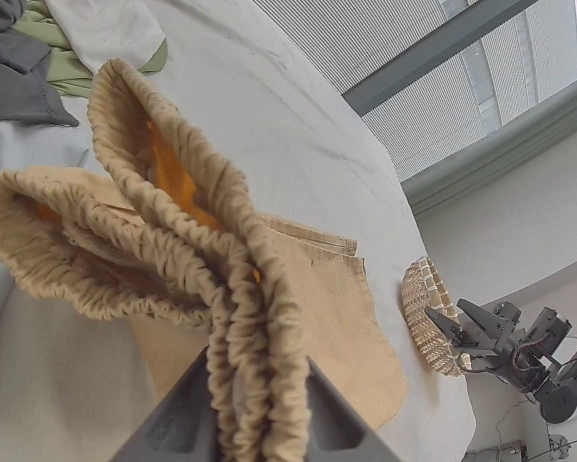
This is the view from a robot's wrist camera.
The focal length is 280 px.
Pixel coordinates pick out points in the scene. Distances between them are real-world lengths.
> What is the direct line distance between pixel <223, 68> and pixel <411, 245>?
Around 827 mm, point to point.
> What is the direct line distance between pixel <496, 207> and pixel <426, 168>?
Around 613 mm, point to point.
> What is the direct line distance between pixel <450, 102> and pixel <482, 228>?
Around 894 mm, point to point.
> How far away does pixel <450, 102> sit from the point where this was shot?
I'd estimate 1422 mm.
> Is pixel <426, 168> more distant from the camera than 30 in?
Yep.
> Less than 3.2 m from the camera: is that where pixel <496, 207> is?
Yep.
